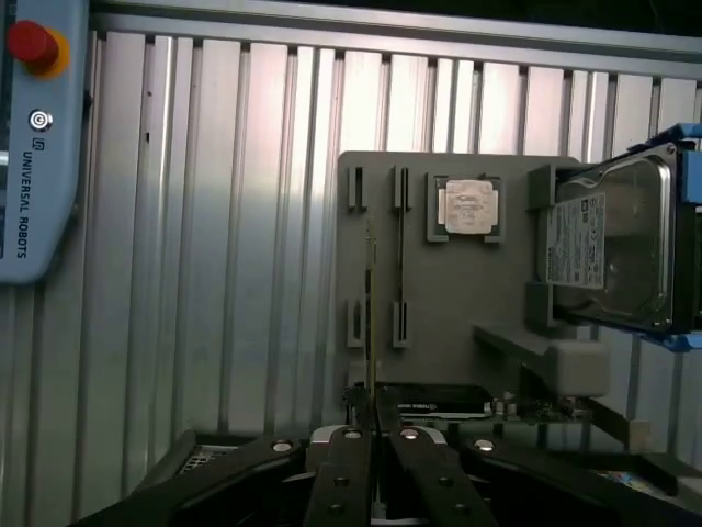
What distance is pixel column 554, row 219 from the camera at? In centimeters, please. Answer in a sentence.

In this image, the depth of pixel column 554, row 219 is roughly 33.0 cm.

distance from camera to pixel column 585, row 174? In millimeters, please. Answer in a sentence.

Pixel column 585, row 174 lies at roughly 298 mm from the camera.

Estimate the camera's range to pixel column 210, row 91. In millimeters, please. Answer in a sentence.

Measured from the camera, pixel column 210, row 91 is 360 mm away.

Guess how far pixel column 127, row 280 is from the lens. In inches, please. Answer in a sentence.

From the viewpoint of this photo, pixel column 127, row 280 is 14.1 in away.

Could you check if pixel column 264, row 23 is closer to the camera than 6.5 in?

Nope

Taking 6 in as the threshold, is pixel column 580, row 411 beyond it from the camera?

Yep

